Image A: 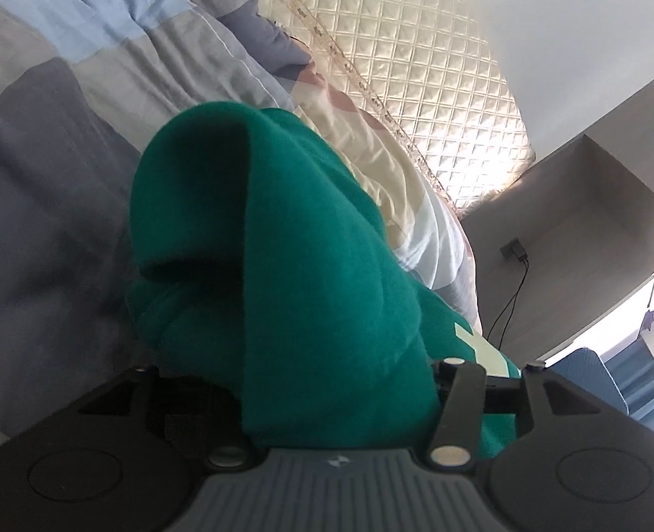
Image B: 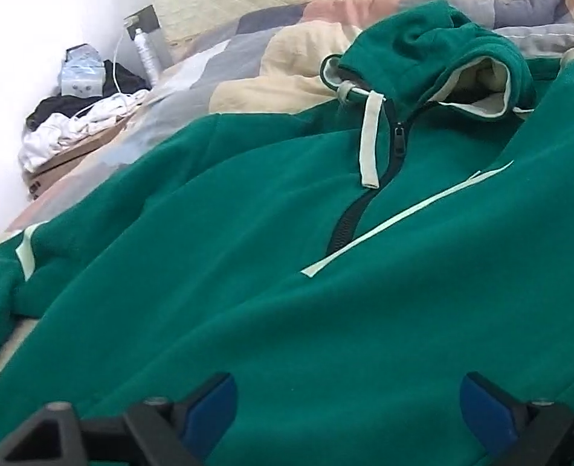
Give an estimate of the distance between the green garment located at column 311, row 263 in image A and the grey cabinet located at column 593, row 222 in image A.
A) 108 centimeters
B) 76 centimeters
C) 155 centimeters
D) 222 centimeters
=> C
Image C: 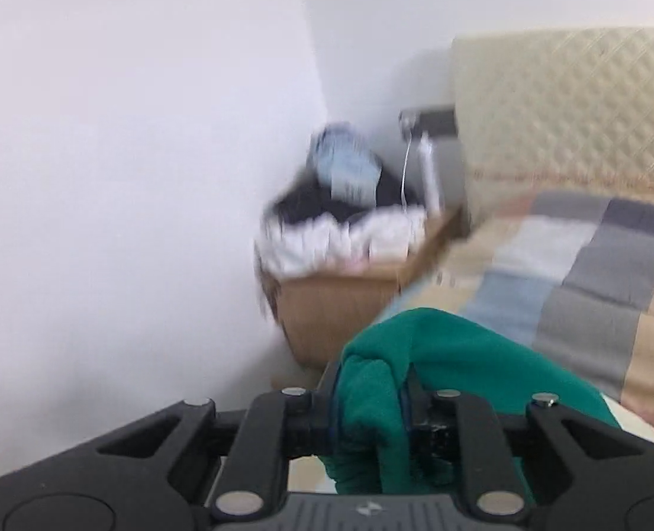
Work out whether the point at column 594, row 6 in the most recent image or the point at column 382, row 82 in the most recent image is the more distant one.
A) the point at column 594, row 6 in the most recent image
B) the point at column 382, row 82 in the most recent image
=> B
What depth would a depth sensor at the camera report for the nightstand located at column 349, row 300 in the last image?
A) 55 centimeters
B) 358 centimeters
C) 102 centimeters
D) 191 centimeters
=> C
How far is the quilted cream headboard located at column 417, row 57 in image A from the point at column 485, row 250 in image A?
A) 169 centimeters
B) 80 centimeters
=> B
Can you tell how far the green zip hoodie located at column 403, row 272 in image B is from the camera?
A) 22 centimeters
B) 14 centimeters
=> A
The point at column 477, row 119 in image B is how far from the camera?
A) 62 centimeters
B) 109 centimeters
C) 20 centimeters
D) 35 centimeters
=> D
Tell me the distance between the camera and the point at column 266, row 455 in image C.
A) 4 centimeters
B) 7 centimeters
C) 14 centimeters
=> B
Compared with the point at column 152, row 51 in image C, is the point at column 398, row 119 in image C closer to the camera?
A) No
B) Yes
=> A
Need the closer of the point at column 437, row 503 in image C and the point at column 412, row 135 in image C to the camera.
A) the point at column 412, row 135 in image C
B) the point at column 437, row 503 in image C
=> B
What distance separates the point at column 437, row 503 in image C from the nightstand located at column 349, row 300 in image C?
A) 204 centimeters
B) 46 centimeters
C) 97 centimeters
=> C
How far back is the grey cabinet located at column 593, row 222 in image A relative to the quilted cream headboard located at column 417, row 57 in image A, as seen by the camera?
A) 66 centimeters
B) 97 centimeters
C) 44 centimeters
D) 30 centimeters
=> C
